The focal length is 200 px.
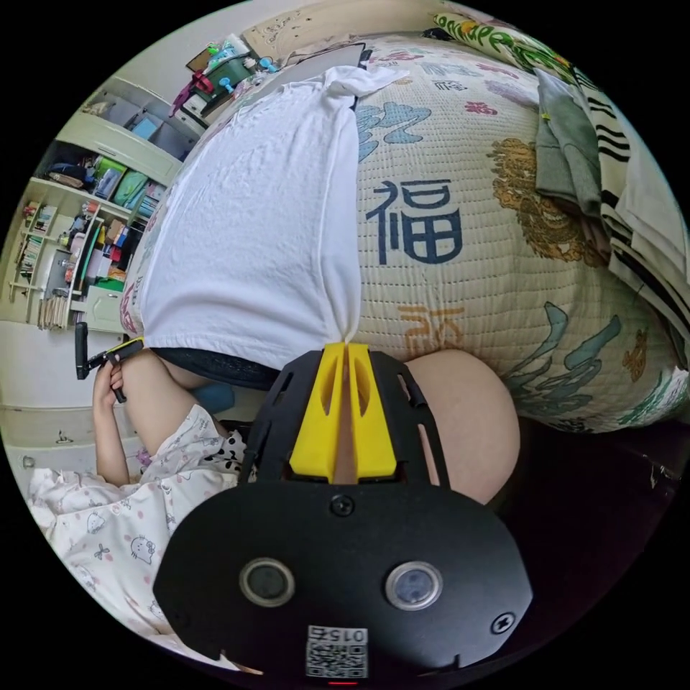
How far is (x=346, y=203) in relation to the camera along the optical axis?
0.232m

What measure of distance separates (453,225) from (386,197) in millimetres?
96

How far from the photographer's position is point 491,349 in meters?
0.200

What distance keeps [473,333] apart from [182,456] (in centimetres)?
76.3

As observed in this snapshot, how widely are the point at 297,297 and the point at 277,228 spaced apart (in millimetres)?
112

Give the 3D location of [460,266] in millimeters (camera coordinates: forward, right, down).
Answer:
(196, 133, -96)

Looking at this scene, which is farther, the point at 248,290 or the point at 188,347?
the point at 188,347

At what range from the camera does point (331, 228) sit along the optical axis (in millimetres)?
231

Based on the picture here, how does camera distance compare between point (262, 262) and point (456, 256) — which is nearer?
point (456, 256)

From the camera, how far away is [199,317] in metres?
0.319

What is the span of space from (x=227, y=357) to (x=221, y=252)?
18.6 centimetres

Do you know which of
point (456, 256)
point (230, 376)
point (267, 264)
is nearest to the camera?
point (456, 256)

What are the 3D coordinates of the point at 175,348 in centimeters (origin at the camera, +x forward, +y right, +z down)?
(38.3, -39.8, -0.6)

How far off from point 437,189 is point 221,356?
0.421 metres

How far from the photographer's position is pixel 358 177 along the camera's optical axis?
0.233 meters

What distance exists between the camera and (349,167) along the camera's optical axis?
0.746 feet

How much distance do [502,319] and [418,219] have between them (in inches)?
6.06

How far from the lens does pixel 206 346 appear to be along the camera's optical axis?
31.4 centimetres

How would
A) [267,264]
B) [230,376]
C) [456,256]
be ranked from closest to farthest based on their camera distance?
[456,256] < [267,264] < [230,376]

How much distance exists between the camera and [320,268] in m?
0.238

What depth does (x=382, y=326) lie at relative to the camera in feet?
0.805

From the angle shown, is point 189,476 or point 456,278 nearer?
point 456,278

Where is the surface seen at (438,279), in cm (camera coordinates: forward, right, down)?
(20.8, 10.9, -8.1)
